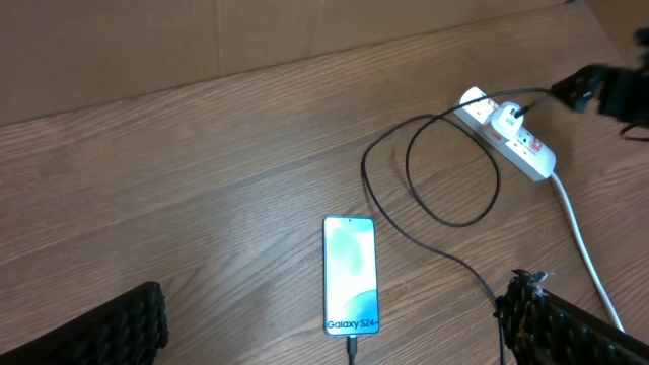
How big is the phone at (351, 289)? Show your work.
Actual span ≈ 15.6 cm
Endpoints: (350, 217), (352, 333)
Span in pixels = √((352 - 350)² + (333 - 217)²) = 116 px
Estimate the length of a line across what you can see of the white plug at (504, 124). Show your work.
Actual span ≈ 17.9 cm
Endpoints: (477, 102), (554, 166)
Span in pixels = √((554 - 477)² + (166 - 102)²) = 100 px
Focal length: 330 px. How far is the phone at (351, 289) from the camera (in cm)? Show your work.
Depth = focal length × actual span / span in pixels = 330 × 15.6 / 116 = 44.4 cm
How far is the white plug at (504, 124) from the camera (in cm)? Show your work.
Depth = focal length × actual span / span in pixels = 330 × 17.9 / 100 = 59.1 cm
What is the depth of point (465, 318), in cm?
48.8
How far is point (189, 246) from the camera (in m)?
0.424
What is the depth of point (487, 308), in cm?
50.1
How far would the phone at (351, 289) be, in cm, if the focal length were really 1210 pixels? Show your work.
Depth = focal length × actual span / span in pixels = 1210 × 15.6 / 116 = 162.7 cm
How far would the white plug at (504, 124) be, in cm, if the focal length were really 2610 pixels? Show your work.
Depth = focal length × actual span / span in pixels = 2610 × 17.9 / 100 = 467.2 cm
